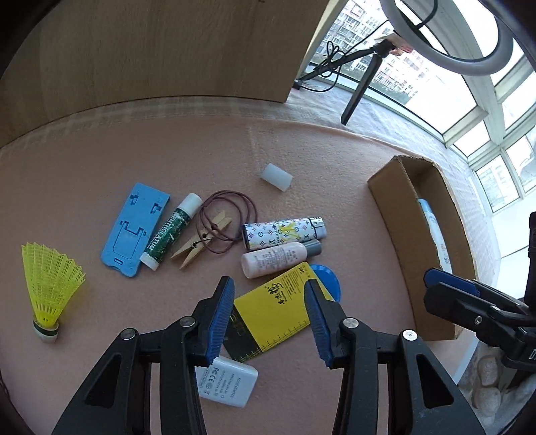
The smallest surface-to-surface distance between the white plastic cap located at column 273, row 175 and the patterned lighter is 3.5 centimetres.
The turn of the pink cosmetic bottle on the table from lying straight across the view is 18°.
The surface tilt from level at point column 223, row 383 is 1°.
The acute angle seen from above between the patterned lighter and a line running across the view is 15°.
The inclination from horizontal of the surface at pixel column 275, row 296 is 12°.
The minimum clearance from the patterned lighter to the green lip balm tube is 4.0 centimetres.
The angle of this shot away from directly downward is 31°.
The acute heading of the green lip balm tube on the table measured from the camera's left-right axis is 62°.
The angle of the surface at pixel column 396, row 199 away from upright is 4°.
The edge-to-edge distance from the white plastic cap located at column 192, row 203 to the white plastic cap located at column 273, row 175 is 6.8 centimetres.
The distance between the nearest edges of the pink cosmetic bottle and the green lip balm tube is 5.0 centimetres.
